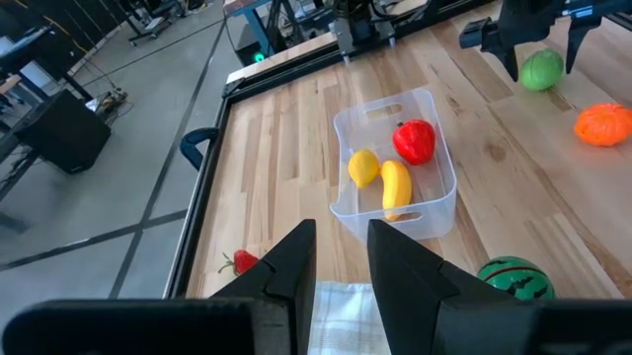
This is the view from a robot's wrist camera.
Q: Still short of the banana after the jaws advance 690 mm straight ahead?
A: nope
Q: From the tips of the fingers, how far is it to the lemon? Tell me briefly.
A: About 365 mm straight-line.
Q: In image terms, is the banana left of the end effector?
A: nope
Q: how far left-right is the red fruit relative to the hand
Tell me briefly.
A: It's 120 mm to the right.
